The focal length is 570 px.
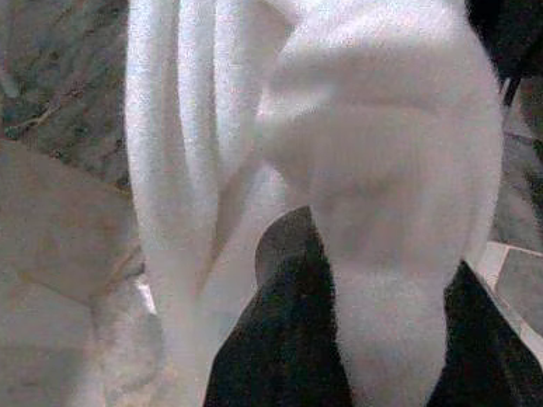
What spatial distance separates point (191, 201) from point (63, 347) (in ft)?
2.457

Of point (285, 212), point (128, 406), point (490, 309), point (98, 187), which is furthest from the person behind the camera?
point (98, 187)

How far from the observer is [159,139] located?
103mm

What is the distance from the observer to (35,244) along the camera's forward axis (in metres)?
0.870

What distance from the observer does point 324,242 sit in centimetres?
6.4

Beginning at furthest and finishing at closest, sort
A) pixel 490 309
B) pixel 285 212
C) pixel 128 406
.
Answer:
pixel 128 406 > pixel 285 212 > pixel 490 309

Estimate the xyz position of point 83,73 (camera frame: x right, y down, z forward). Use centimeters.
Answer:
(-35.6, -24.6, 111.0)

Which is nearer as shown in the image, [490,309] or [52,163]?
[490,309]

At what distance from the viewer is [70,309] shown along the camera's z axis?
2.670 feet

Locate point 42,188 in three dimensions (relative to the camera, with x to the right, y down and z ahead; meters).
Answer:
(-0.365, -0.023, 0.932)

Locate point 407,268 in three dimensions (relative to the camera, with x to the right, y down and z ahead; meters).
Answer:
(0.015, 0.007, 0.060)

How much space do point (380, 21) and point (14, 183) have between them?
967 millimetres

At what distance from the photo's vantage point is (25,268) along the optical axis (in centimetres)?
84.7

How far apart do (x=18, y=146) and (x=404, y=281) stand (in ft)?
3.359

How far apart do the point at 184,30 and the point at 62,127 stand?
989mm

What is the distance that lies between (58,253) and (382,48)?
0.873 metres

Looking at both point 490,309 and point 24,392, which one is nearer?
point 490,309

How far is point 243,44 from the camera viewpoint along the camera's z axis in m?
0.094

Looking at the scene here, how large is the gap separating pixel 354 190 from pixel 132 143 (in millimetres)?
56

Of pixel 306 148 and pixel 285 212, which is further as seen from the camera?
pixel 285 212

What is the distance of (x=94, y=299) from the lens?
2.704 ft

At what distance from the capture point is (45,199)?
36.14 inches

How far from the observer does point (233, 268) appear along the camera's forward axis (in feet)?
0.355
